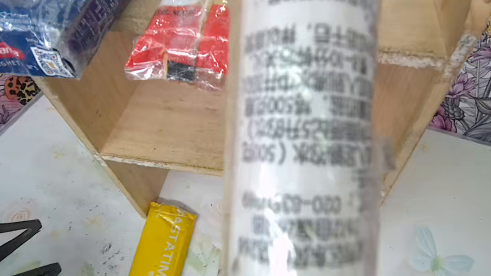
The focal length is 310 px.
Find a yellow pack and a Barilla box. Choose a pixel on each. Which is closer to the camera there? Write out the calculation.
Yellow pack: pixel (156, 269), depth: about 50.8 cm
Barilla box: pixel (35, 28), depth: about 18.1 cm
Comparison: 18.1 < 50.8
Closer to the camera: Barilla box
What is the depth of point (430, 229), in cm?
59.9
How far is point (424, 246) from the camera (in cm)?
58.1
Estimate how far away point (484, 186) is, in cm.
66.0
